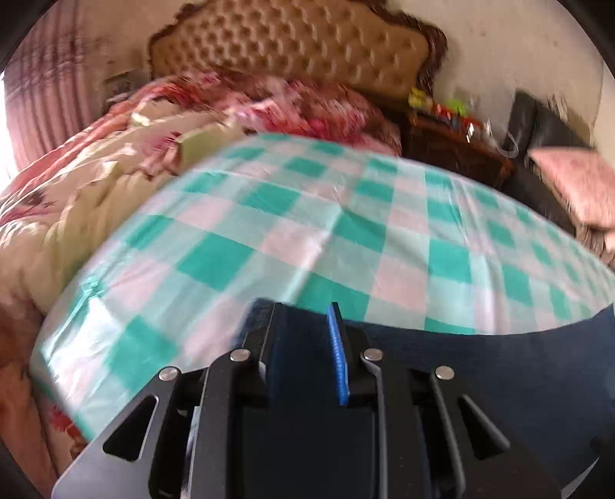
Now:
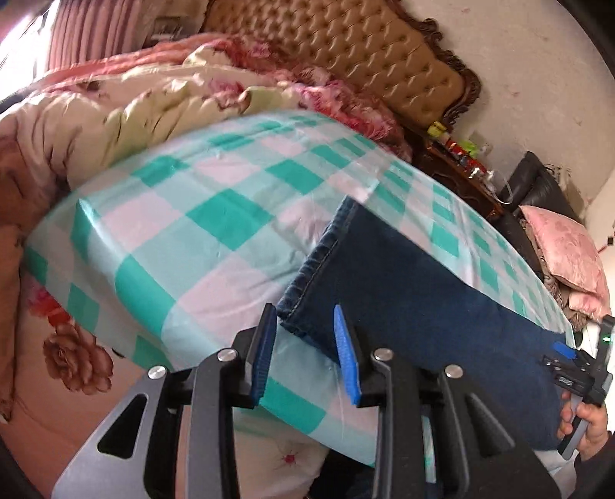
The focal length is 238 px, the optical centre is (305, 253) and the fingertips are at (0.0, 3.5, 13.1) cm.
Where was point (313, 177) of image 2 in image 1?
[238, 252]
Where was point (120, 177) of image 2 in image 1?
[61, 315]
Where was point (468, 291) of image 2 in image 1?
[486, 348]
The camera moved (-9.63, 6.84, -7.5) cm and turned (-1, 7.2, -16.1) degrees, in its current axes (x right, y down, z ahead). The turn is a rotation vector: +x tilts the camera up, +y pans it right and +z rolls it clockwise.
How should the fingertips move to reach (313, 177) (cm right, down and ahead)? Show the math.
Match in image 1: (238, 252)
Lens distortion: small
Corrected for the turn = (238, 252) rotated by (1, -7.2, 16.1) degrees = (208, 224)
Disparity in x = 208 - 313 = -105 px
Pixels from centre = 208 - 305 = -97 px
Depth = (focal length * move right - pixels from centre * move ahead) / disparity = (238 * (-9.63) - (-97) * (-7.5)) / (-105) = (-2291.94 - 727.5) / (-105) = -3019.44 / (-105) = 28.8 cm
Right of the camera: about 1.0 cm
Down from the camera: about -9.6 cm
From the fingertips = (right, down, depth) - fingertips = (1.0, -9.6, 28.8) - (0.0, 3.5, 13.1) = (1.0, -13.1, 15.7) cm
Would closing now pinch that exact spot? no
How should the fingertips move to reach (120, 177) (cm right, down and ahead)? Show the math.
Match in image 1: (61, 315)
Lens distortion: too large to triangulate
Estimated depth: about 18.7 cm
Right of the camera: about -19.8 cm
Down from the camera: about -8.2 cm
From the fingertips = (right, down, depth) - fingertips = (-19.8, -8.2, 18.7) - (0.0, 3.5, 13.1) = (-19.8, -11.7, 5.6) cm
Would closing now pinch that exact spot? no
